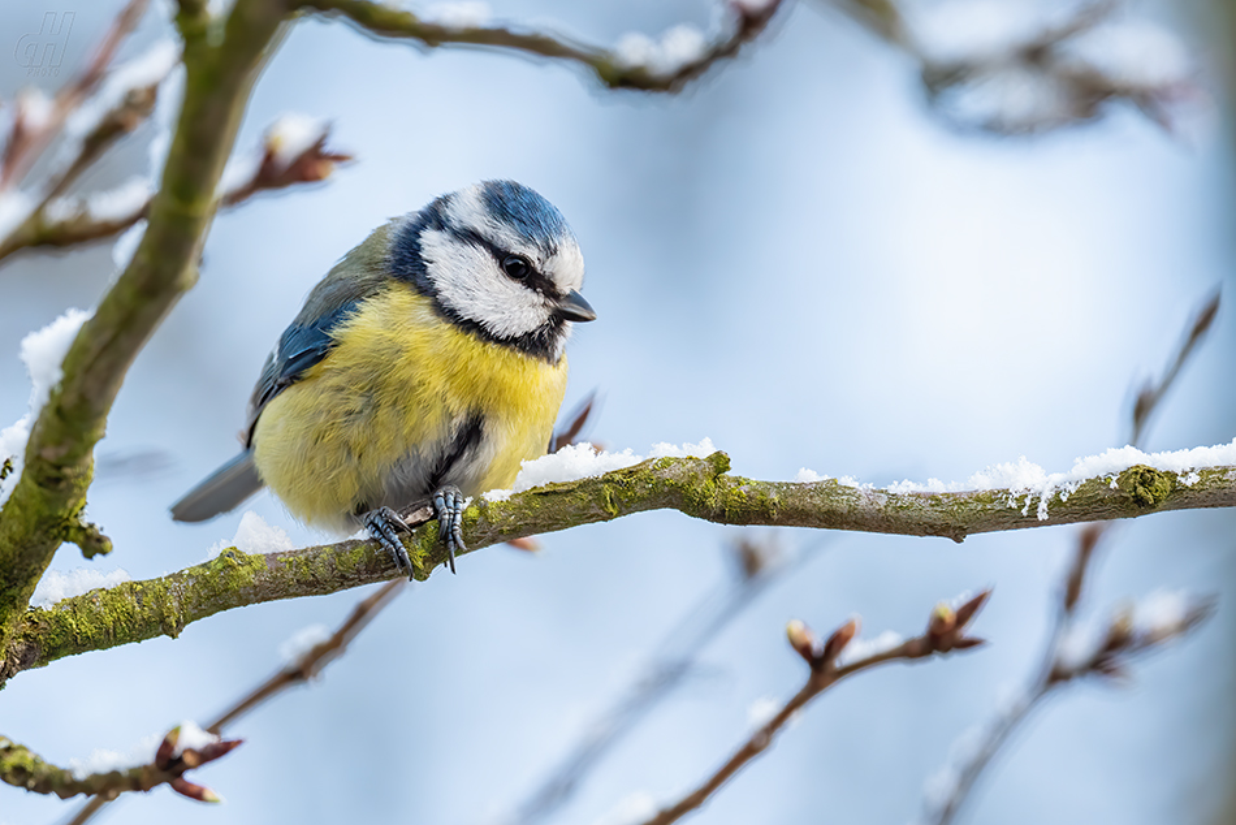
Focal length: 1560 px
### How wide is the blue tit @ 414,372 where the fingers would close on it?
5.2 cm

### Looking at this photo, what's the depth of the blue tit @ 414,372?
28.7 cm

